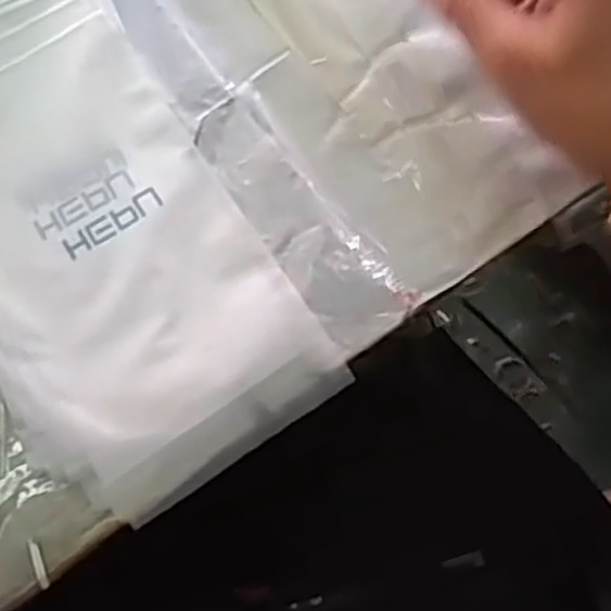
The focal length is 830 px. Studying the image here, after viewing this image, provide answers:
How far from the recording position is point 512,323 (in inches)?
43.02

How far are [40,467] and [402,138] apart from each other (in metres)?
0.216

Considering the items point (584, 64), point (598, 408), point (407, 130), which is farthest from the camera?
point (598, 408)

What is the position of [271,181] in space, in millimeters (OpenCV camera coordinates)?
(-15, -56, 377)

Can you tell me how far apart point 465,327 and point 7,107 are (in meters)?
0.815

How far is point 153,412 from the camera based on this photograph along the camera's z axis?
0.350 m

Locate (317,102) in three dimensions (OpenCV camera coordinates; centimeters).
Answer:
(0.6, -9.6, 38.9)

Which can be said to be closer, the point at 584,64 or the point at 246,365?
the point at 584,64

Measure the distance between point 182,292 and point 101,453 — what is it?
75 mm

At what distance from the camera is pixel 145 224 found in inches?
14.55

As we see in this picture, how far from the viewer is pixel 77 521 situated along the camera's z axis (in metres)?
0.345

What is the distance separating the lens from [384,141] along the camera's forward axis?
388 millimetres

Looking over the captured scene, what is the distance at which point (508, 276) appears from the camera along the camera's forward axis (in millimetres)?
1086

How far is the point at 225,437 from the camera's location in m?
0.355

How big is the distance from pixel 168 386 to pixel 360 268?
98mm

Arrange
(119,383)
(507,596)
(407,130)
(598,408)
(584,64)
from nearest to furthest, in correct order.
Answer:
(584,64)
(119,383)
(407,130)
(507,596)
(598,408)

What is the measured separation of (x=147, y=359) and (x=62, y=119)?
0.119 metres

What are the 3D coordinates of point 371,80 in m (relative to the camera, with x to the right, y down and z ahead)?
(0.032, -0.107, 0.393)

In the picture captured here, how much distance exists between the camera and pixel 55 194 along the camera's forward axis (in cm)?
37.0

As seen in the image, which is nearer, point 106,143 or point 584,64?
point 584,64

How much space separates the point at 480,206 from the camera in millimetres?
385

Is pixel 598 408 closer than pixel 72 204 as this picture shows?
No

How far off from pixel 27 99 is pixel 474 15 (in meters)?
0.204
